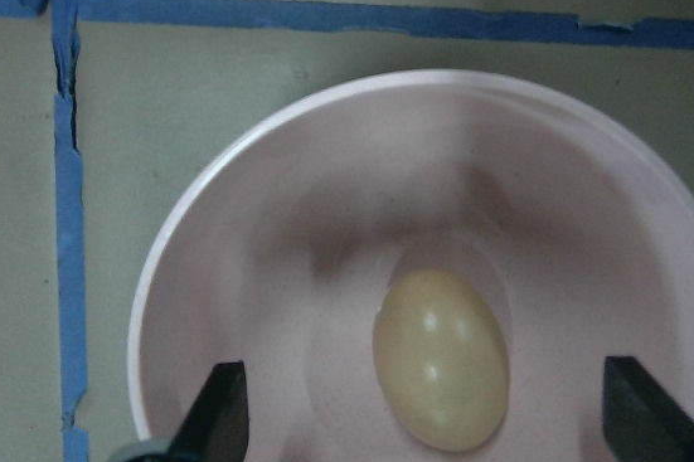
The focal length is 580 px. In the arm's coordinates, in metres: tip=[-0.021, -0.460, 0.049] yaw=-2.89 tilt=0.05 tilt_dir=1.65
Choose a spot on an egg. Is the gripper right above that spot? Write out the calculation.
Egg: at (437, 343)
Where the gripper would land: (415, 342)
Offset right in the image: about 0.006 m
Offset up in the image: about 0.000 m
Image right, in the arm's axes = (cos(yaw), sin(yaw)) = (cos(-2.89), sin(-2.89)) = (-0.969, -0.249)
Image up, in the arm's axes = (-sin(yaw), cos(yaw)) = (0.249, -0.969)
Move = offset right * image right + offset up * image up = 0.006 * (-0.969, -0.249) + 0.000 * (0.249, -0.969) = (-0.006, -0.001) m
Target = tip + move = (-0.021, -0.460) + (-0.006, -0.001) = (-0.027, -0.461) m
Distance to move = sqrt((-0.006)^2 + (-0.001)^2) = 0.006 m
Lined up (within 0.02 m)? 0.006 < 0.02, so yes
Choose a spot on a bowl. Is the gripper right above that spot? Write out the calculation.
Bowl: at (490, 179)
Where the gripper would land: (415, 342)
Offset right in the image: about 0.026 m
Offset up in the image: about 0.047 m
Image right, in the arm's axes = (cos(yaw), sin(yaw)) = (cos(-2.89), sin(-2.89)) = (-0.969, -0.249)
Image up, in the arm's axes = (-sin(yaw), cos(yaw)) = (0.249, -0.969)
Move = offset right * image right + offset up * image up = 0.026 * (-0.969, -0.249) + 0.047 * (0.249, -0.969) = (-0.013, -0.052) m
Target = tip + move = (-0.021, -0.460) + (-0.013, -0.052) = (-0.034, -0.512) m
Distance to move = sqrt((-0.013)^2 + (-0.052)^2) = 0.054 m
Lined up (within 0.02 m)? 0.054 >= 0.02, so no
